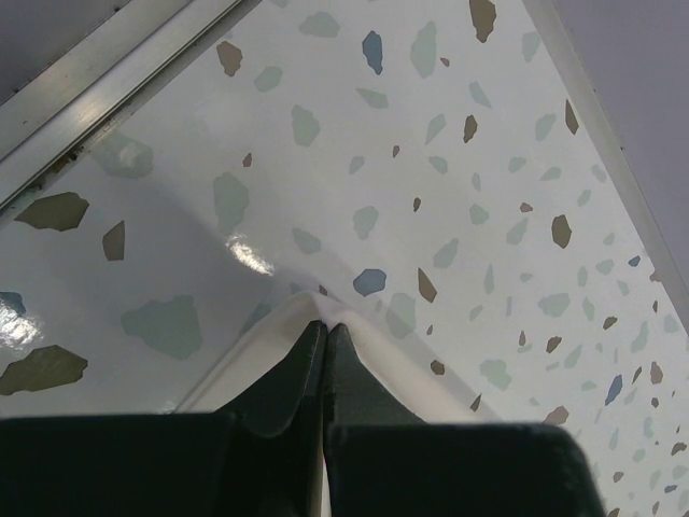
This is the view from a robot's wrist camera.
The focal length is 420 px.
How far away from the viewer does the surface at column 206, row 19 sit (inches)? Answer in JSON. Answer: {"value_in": 5.7}
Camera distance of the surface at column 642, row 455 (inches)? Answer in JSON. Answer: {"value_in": 11.7}
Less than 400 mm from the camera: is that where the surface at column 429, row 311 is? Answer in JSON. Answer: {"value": true}
